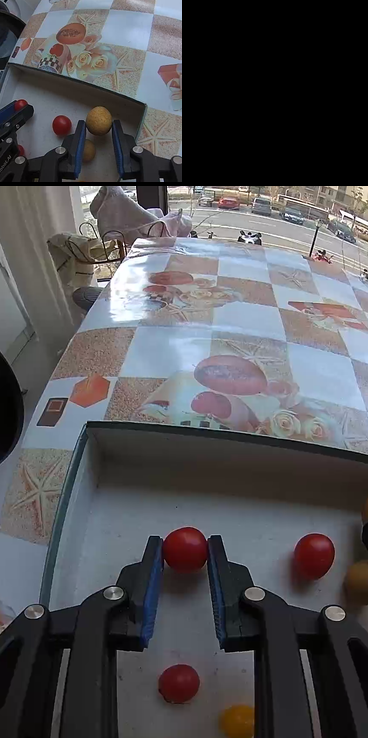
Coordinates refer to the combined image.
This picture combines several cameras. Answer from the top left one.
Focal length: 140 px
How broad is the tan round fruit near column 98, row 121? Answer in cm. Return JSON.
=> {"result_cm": 2.3}
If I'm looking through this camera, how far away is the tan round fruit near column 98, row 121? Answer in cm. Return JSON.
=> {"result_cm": 11.5}
